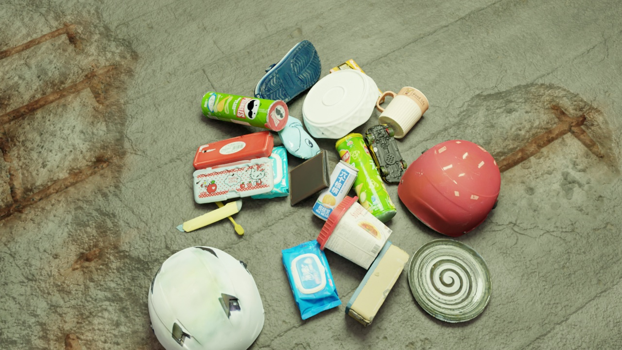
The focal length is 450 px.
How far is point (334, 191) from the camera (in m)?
0.980
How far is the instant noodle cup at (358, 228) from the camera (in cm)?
94.9
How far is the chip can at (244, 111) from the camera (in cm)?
107.6
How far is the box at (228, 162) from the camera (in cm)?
103.3
